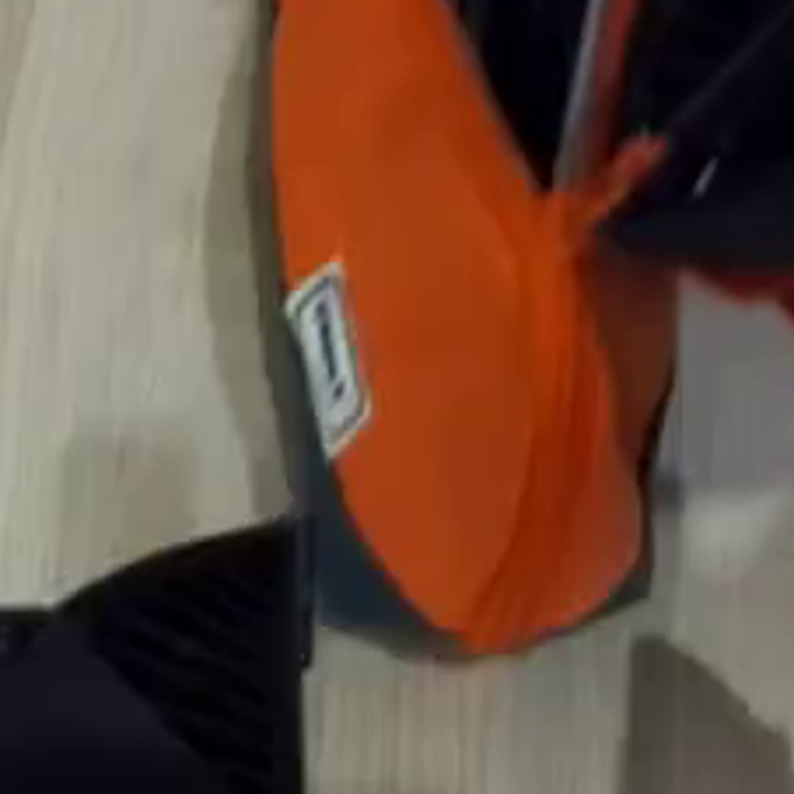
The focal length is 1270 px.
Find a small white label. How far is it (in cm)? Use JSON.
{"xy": [316, 313], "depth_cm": 25.1}
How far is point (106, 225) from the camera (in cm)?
32.8
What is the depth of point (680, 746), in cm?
30.5
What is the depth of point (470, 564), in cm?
23.7
